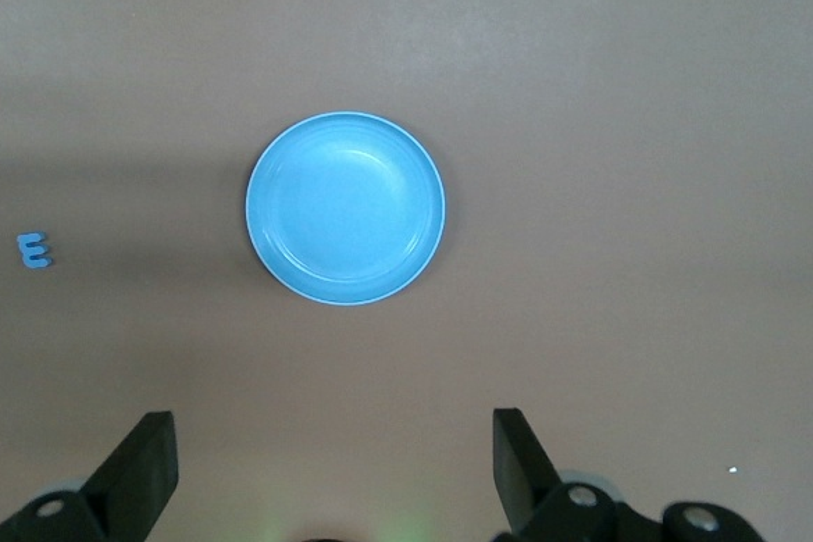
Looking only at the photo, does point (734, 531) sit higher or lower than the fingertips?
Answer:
lower
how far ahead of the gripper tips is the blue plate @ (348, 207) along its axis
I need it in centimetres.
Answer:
39.3 centimeters
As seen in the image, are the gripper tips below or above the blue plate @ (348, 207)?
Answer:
below
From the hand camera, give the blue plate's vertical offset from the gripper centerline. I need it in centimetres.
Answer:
up by 2.9 centimeters
